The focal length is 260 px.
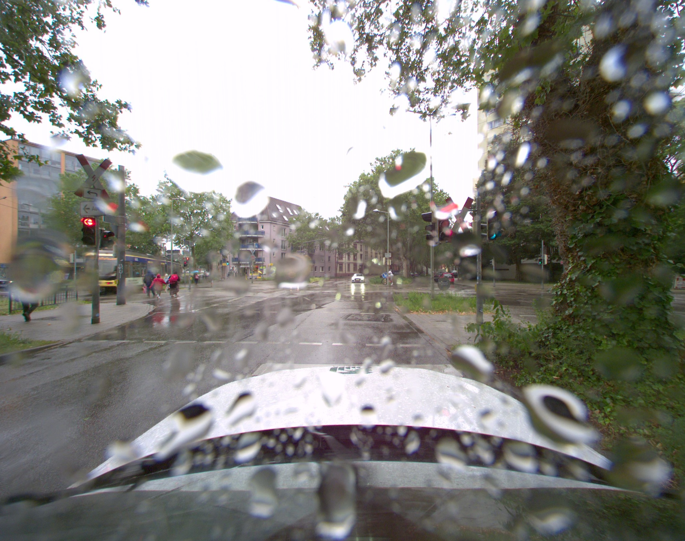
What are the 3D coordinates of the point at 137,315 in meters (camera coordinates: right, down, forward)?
(-7.59, 1.65, 9.29)

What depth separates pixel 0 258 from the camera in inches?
1703

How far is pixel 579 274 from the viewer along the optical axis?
1477 inches

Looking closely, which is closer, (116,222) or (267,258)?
(116,222)

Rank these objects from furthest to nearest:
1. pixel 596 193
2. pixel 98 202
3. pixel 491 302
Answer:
1. pixel 596 193
2. pixel 491 302
3. pixel 98 202

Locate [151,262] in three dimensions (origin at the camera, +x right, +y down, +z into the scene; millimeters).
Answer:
(-18981, -639, 24791)

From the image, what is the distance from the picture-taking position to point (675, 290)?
20.3 metres

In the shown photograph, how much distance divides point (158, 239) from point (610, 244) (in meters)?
48.9

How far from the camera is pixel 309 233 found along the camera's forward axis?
51873 millimetres

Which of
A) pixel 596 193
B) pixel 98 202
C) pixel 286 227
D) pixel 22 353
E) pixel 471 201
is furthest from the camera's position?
pixel 286 227

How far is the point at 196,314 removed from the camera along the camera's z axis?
30.3 feet

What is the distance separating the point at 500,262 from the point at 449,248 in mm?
1286

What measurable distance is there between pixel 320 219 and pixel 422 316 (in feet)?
163

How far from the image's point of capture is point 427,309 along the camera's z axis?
366 inches

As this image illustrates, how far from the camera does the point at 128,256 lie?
8105 millimetres

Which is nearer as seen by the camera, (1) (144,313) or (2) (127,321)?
(2) (127,321)

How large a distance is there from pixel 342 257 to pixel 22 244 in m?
57.9

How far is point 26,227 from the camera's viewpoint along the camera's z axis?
4231 centimetres

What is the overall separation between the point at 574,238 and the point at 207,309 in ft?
102

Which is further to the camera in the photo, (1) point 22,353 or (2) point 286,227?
(2) point 286,227

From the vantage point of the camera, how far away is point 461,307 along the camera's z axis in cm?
951

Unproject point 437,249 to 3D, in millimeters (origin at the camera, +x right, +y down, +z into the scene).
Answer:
(2555, -555, 7249)

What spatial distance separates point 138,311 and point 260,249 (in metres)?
44.3
